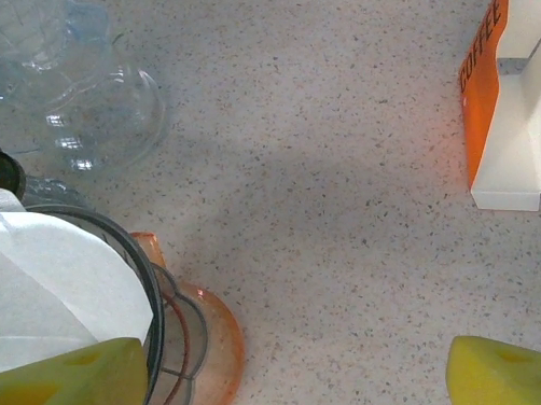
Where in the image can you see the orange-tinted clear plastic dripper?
(200, 355)

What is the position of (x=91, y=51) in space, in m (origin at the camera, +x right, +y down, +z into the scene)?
(-0.177, -0.150, 0.423)

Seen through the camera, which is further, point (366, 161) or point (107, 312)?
point (366, 161)

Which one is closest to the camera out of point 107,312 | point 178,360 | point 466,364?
point 466,364

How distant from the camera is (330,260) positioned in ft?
1.03

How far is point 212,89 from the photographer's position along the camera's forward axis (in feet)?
1.27

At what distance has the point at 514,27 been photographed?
12.15 inches

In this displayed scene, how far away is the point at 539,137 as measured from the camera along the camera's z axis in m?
0.32

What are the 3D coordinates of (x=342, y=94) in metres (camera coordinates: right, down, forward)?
(0.064, -0.096, 0.370)

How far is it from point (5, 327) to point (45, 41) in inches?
6.83

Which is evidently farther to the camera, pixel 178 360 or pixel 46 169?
pixel 46 169

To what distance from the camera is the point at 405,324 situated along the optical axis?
292 millimetres

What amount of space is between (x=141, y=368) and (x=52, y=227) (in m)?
0.08

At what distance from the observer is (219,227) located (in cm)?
33.5

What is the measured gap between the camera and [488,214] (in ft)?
1.03

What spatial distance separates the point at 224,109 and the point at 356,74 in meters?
0.12

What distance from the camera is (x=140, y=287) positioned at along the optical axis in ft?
0.48

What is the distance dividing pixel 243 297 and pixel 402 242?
0.414ft
